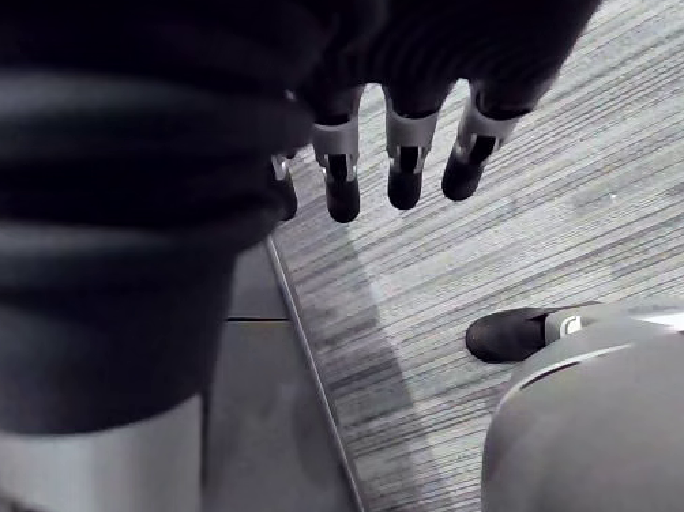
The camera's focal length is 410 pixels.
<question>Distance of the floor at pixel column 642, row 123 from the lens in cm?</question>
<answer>56.8</answer>
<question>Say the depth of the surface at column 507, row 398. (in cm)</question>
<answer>11.1</answer>
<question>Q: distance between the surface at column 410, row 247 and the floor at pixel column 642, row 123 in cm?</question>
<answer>35.9</answer>
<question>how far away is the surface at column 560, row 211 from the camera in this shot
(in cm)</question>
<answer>59.3</answer>
